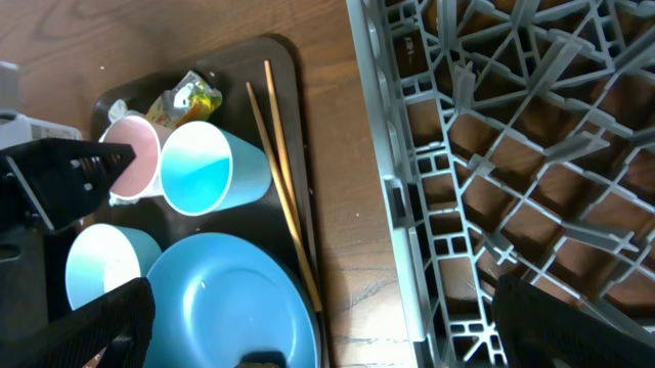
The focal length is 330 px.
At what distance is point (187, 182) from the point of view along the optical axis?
29.8 cm

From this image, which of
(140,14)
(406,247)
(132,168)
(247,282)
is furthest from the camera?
(140,14)

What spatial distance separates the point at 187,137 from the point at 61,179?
0.095m

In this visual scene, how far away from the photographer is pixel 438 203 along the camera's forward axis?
275 mm

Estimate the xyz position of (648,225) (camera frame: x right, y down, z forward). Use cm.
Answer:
(22.1, 2.9, 22.4)

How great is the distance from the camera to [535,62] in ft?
0.808

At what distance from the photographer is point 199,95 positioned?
349mm

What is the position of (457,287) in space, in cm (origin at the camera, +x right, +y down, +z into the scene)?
(10.9, 8.6, 26.9)

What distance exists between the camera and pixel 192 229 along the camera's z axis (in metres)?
0.373

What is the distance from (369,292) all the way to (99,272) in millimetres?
329

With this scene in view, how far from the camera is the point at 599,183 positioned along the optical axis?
0.233 metres

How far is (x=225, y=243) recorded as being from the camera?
313 millimetres

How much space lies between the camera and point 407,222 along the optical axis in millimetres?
207

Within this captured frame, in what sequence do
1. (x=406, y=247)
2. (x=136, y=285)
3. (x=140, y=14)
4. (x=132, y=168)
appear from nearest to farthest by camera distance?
(x=136, y=285), (x=406, y=247), (x=132, y=168), (x=140, y=14)

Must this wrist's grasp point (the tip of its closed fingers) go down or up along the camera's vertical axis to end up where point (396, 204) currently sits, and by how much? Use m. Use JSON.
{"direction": "up", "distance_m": 0.021}

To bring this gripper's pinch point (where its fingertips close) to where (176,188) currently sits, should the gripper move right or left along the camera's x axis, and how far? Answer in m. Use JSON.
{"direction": "left", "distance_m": 0.128}

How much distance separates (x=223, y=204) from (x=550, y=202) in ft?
0.836

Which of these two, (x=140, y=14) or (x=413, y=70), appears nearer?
(x=413, y=70)

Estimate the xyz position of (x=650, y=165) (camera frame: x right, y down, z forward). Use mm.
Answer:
(226, -12, 228)

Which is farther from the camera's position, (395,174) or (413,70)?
(413,70)

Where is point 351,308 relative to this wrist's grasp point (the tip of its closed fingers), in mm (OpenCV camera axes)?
(25, 82, 212)

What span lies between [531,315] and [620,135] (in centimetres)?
22.9

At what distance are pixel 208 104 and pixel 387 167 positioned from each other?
0.231 metres

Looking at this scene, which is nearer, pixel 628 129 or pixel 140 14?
pixel 628 129

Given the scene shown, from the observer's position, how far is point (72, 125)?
0.465 meters

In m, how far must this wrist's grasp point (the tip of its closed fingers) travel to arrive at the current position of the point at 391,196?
0.117

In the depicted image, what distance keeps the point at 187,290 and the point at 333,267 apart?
6.48 inches
